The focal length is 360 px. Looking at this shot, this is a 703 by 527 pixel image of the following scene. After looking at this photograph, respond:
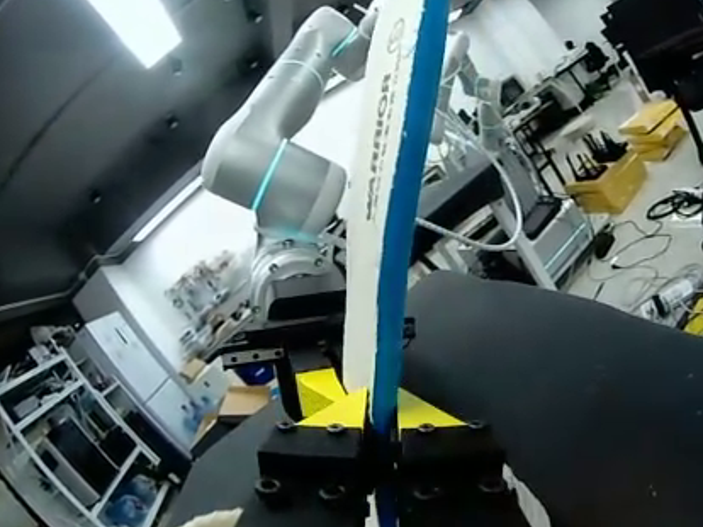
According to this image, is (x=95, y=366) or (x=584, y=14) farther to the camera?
(x=584, y=14)

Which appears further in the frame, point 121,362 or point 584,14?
point 584,14

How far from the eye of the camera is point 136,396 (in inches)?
124.22

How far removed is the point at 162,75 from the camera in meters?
3.09

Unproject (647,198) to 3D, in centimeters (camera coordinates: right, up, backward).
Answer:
(168.0, 37.9, -151.3)

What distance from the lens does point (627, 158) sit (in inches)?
64.39

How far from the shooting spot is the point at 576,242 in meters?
1.55

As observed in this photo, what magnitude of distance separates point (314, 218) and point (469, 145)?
1.74 m

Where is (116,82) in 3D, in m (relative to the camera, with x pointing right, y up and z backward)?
(-2.370, 1.755, -2.654)

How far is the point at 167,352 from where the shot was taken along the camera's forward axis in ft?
13.49

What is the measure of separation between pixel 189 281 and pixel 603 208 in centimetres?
476.9

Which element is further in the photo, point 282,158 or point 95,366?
point 95,366

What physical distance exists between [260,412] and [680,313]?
132.4 centimetres

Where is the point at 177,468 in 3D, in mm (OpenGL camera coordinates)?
(-1770, -2006, -2838)

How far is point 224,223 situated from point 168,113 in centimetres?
169.4

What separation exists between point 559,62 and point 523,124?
4.15 m

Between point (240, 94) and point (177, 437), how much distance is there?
421.5 centimetres

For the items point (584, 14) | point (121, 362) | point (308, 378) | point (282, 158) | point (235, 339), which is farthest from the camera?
point (584, 14)

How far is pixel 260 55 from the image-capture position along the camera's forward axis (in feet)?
12.93

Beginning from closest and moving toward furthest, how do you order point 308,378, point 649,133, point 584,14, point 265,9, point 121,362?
point 308,378 < point 649,133 < point 265,9 < point 121,362 < point 584,14

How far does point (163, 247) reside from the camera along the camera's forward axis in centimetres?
459.8

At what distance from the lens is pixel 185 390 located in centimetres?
359.3

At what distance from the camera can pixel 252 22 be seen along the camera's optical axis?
323.3 centimetres
